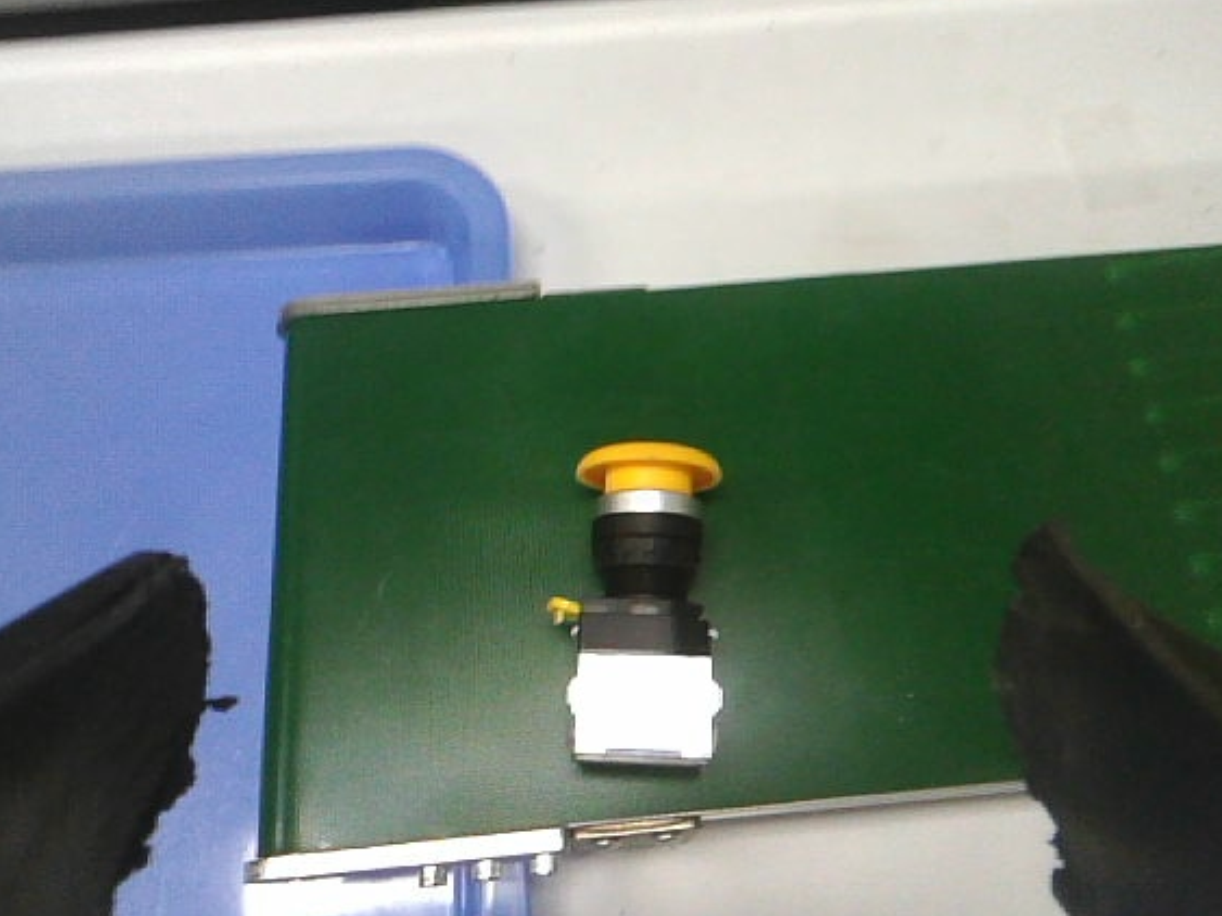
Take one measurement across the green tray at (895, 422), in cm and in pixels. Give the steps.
Real span ≈ 14.2 cm
Edges: (766, 286), (806, 799)
Span in pixels = √((806 − 766)² + (799 − 286)²) = 515 px
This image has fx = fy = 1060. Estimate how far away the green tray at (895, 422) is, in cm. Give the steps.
Depth = focal length × real span / span in pixels = 1060 × 14.2 / 515 = 29.2 cm
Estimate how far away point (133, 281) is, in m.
0.40
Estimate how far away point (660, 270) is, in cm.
39.8
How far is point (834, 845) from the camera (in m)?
0.32
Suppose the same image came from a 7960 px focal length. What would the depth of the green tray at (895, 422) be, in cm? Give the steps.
Depth = focal length × real span / span in pixels = 7960 × 14.2 / 515 = 219.5 cm
